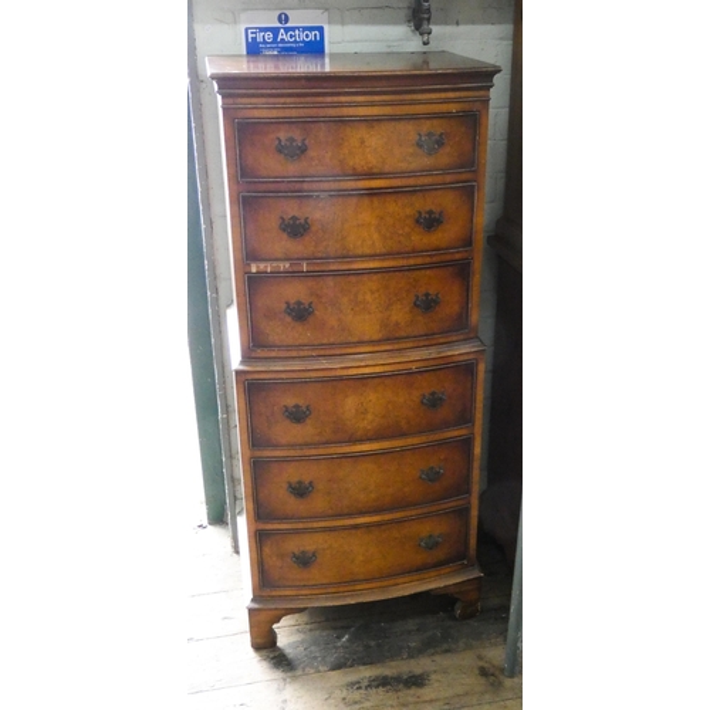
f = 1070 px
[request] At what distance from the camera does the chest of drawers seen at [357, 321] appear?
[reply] The z-distance from the camera to the chest of drawers seen at [357, 321] is 238 centimeters.
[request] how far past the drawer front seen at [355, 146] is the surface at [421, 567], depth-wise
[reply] The surface at [421, 567] is more remote from the camera than the drawer front seen at [355, 146] by 39 centimeters.
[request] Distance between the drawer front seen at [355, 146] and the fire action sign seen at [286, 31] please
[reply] A string stretched from the drawer front seen at [355, 146] to the fire action sign seen at [286, 31] would measure 49 centimeters.
